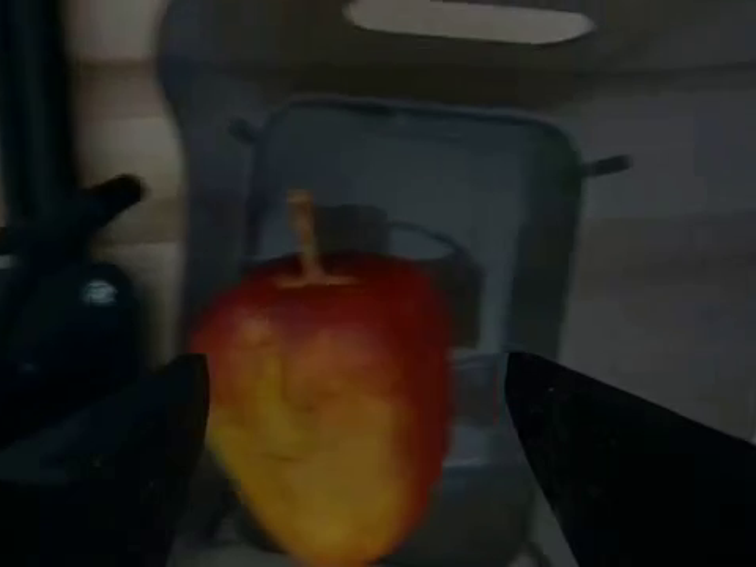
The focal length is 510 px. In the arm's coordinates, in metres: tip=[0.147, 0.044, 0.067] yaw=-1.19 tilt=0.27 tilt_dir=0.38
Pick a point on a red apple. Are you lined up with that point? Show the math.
Red apple: pixel (325, 392)
Going straight down, the gripper lands at: (361, 358)
Error right in the picture: about -0.009 m
Error up in the picture: about -0.009 m
Picture right, in the arm's axes = (cos(yaw), sin(yaw)) = (cos(-1.19), sin(-1.19)) = (0.372, -0.928)
Picture up, in the arm's axes = (-sin(yaw), cos(yaw)) = (0.928, 0.372)
Move = error right * picture right + error up * picture up = -0.009 * (0.372, -0.928) + (-0.009) * (0.928, 0.372) = (-0.012, 0.005) m
New position = tip + move = (0.147, 0.044) + (-0.012, 0.005) = (0.135, 0.049) m
Distance to move = sqrt((-0.012)^2 + 0.005^2) = 0.013 m
Lined up (within 0.02 m)? 0.013 < 0.02, so yes
